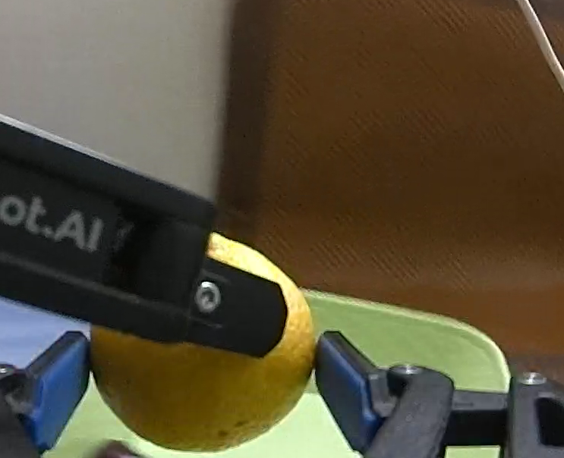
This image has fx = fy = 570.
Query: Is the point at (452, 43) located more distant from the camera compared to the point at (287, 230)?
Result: no
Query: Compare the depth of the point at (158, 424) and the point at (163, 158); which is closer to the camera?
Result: the point at (158, 424)
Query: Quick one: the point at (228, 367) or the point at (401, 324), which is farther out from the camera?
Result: the point at (401, 324)
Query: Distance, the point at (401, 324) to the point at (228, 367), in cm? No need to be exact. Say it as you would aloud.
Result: eighteen centimetres
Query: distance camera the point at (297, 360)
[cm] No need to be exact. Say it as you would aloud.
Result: thirteen centimetres
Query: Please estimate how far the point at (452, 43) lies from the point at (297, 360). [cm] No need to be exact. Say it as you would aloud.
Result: thirty-three centimetres
